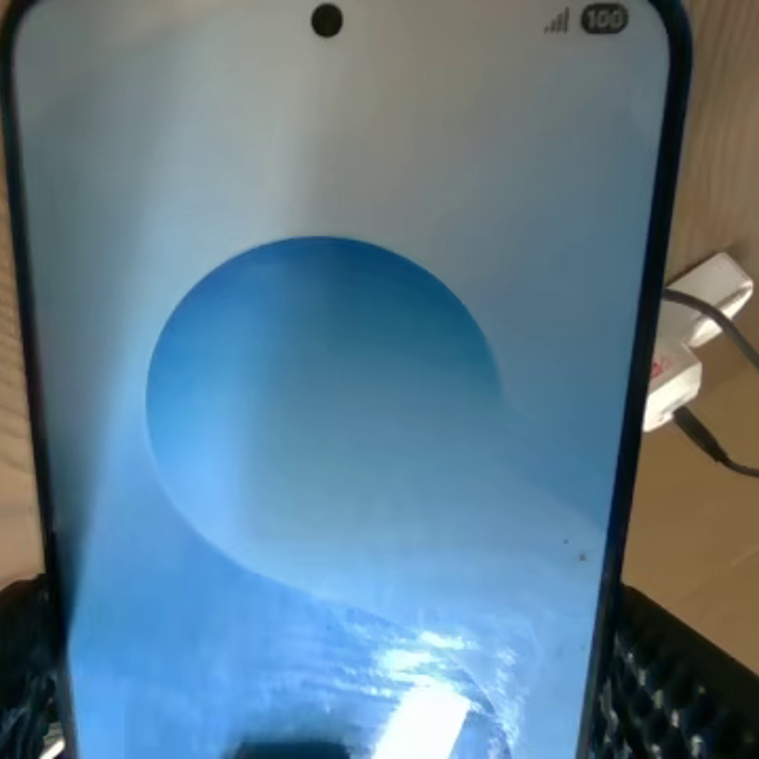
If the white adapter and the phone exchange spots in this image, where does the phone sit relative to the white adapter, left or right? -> right
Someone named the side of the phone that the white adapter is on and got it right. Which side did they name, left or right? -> right
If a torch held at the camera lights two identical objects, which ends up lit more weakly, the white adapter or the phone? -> the white adapter
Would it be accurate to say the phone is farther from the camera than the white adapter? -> no
